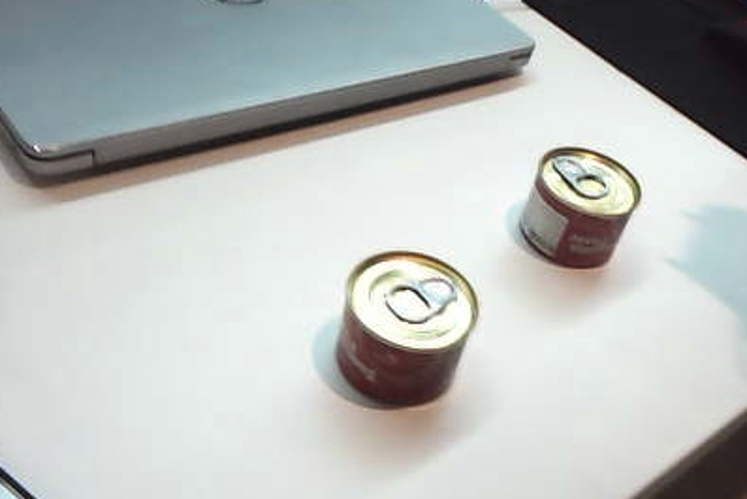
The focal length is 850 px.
> Let's figure out how wide the gold lid @ 409,298 is. (in mm) Tell me briefly.
About 53 mm across.
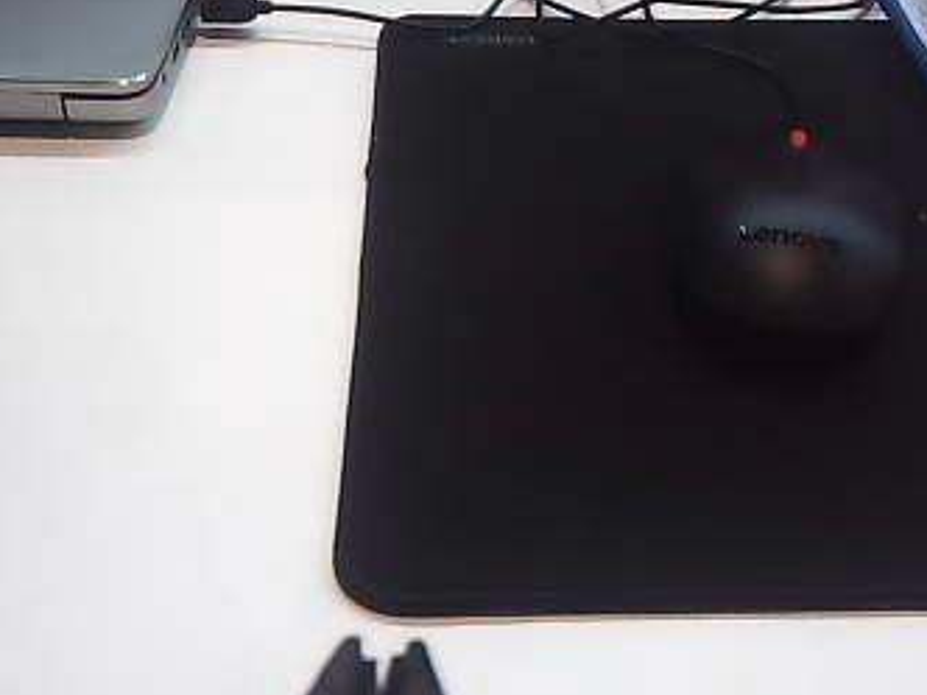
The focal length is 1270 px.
> Let's figure out how wide the mouse is. (in mm) Tell me briefly.
About 61 mm across.
